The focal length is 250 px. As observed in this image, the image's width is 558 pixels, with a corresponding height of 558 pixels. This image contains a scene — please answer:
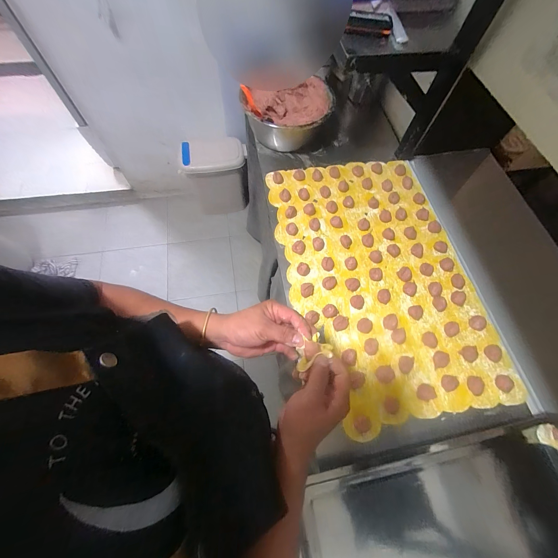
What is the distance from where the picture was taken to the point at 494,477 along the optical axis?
84.7cm

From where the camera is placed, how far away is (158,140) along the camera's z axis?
1.376m

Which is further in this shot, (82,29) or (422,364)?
(82,29)

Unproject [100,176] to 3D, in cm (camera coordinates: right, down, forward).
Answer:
(-122.0, -69.9, 169.3)

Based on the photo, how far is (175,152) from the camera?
4.655ft

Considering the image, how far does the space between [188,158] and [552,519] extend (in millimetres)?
1972

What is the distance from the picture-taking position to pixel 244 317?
0.371 m

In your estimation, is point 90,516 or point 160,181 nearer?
point 90,516

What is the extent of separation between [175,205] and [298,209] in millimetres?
1268

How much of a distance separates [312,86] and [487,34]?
0.441 meters

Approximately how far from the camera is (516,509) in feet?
2.488

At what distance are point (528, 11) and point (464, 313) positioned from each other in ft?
2.141

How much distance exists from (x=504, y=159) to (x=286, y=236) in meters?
1.024

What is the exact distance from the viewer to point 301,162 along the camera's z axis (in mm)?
822

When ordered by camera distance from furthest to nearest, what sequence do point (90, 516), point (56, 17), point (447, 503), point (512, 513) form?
point (56, 17)
point (447, 503)
point (512, 513)
point (90, 516)

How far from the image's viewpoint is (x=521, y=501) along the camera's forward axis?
30.01 inches

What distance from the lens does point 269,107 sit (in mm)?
783

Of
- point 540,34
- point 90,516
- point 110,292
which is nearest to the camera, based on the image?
point 90,516

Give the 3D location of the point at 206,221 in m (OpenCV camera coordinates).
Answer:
(-0.494, -0.393, 1.681)

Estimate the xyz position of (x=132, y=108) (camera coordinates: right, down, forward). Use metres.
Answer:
(-0.755, -0.875, 1.272)

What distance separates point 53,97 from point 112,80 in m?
1.255

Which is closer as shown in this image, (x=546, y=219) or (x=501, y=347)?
(x=501, y=347)

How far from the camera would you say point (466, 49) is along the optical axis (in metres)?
0.584
